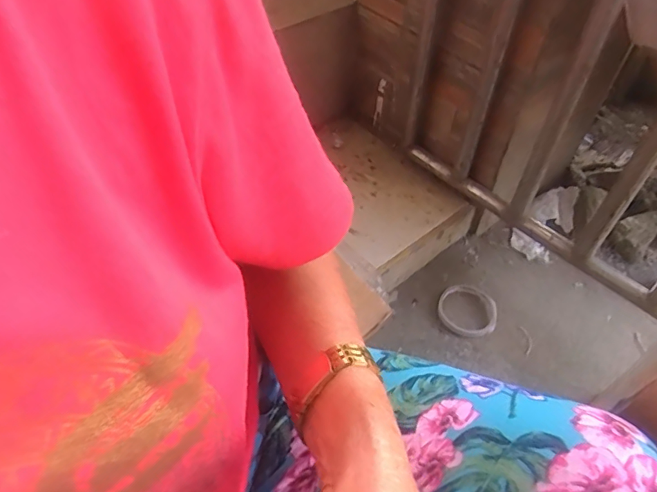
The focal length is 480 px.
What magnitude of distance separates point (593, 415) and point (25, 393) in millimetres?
263

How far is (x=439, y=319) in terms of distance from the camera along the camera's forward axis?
0.676 m

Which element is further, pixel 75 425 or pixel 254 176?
pixel 254 176

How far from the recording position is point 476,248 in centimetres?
76.5

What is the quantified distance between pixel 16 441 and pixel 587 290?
752 millimetres

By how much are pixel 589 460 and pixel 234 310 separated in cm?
19.0

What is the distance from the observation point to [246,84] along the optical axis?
0.618 ft

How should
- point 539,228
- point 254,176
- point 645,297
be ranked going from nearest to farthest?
1. point 254,176
2. point 645,297
3. point 539,228

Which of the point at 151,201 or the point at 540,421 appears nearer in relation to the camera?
the point at 151,201

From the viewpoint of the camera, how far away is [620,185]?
534mm

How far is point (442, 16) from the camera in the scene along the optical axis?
25.51 inches

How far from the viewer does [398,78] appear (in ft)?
2.505

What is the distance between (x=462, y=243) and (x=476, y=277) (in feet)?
0.208

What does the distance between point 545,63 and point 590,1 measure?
0.277 feet

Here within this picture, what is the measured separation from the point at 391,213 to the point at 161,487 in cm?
59.3

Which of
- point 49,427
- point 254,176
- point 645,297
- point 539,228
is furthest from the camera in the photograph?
point 539,228

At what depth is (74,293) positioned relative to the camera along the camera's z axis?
14.9 centimetres

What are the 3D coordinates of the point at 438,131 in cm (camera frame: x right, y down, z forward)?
(16.9, -17.6, 73.3)

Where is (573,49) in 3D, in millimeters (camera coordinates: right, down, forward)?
(267, -214, 521)

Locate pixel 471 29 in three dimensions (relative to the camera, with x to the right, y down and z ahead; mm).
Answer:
(183, -276, 610)

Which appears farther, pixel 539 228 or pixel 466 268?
pixel 466 268

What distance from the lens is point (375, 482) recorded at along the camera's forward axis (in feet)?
0.566

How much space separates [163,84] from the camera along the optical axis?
0.157m
